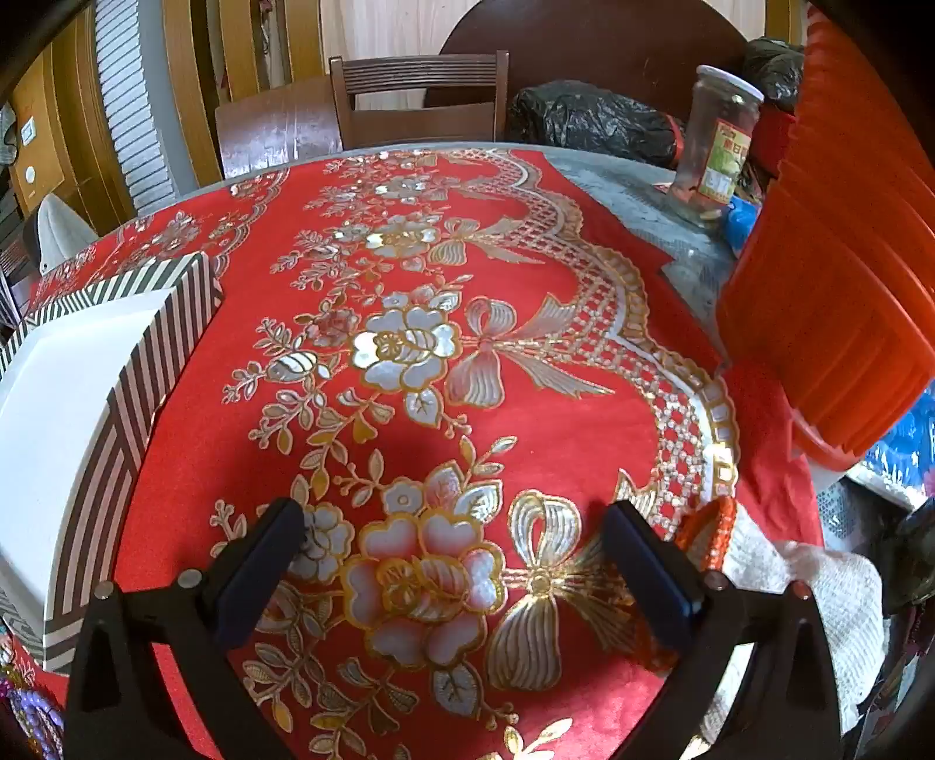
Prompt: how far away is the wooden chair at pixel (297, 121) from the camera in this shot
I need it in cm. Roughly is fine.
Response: From the viewpoint of this photo, the wooden chair at pixel (297, 121) is 59 cm away.

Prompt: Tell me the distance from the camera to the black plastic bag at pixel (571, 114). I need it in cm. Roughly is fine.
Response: The black plastic bag at pixel (571, 114) appears at a camera distance of 45 cm.

